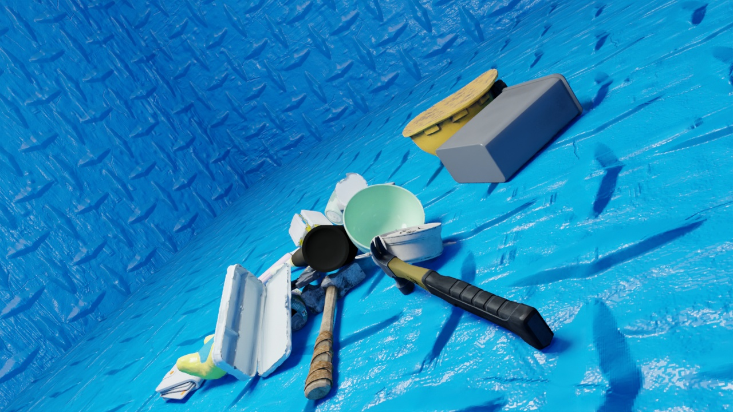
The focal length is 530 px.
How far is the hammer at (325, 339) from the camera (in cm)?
84.5
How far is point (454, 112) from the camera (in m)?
1.163
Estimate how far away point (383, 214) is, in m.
0.942
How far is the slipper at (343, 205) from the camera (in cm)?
125.2
